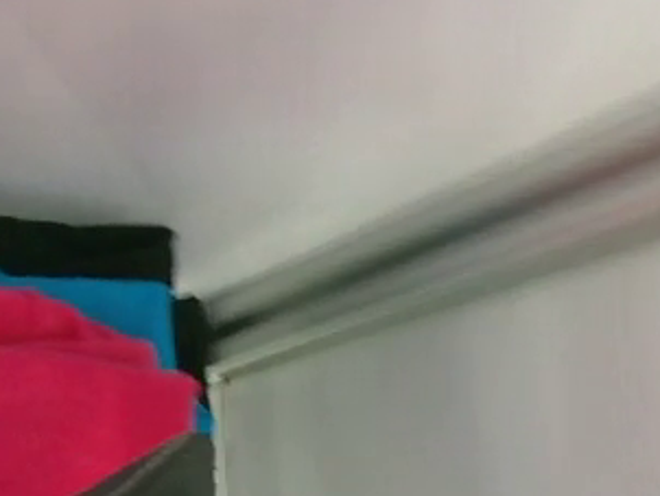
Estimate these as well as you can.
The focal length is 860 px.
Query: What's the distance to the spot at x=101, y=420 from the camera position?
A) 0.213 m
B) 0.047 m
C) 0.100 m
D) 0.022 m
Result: A
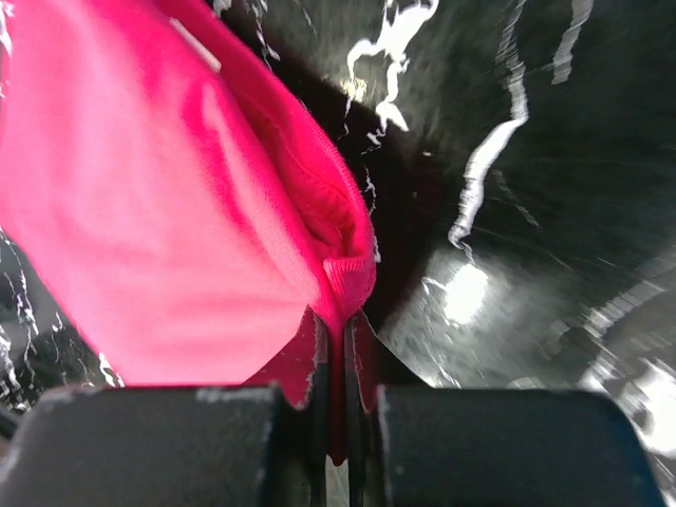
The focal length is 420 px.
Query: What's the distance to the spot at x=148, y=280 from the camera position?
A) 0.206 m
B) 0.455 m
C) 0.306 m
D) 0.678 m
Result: A
